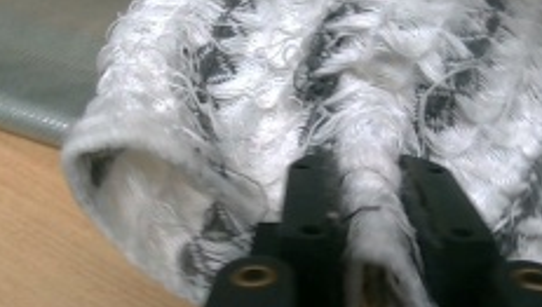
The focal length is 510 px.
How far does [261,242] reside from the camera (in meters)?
0.085

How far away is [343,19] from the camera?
5.10 inches

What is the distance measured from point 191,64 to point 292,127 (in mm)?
29

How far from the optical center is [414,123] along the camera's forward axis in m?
0.114

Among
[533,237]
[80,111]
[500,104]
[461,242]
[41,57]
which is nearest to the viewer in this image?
[461,242]

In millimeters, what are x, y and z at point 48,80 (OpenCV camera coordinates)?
(-67, -22, 164)

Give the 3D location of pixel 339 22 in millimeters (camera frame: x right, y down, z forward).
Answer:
(17, -33, 129)

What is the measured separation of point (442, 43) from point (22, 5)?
0.479 ft

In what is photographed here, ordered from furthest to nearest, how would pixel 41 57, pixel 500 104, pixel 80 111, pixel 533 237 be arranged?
pixel 41 57 → pixel 80 111 → pixel 500 104 → pixel 533 237

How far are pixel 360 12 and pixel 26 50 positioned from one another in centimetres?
11.1

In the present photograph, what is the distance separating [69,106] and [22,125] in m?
0.013

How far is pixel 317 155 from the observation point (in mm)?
106

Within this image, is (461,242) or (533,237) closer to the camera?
(461,242)

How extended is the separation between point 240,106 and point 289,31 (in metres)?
0.026

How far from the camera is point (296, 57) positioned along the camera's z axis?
12.4cm

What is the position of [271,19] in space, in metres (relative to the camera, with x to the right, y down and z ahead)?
(0.000, -0.034, 0.134)

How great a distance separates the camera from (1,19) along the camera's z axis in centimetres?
18.5

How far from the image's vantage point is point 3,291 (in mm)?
123

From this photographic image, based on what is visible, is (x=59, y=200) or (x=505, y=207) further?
(x=59, y=200)

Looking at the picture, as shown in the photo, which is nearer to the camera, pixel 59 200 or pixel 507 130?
pixel 507 130

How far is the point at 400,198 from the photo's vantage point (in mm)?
94

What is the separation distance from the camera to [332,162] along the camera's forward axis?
0.339 ft
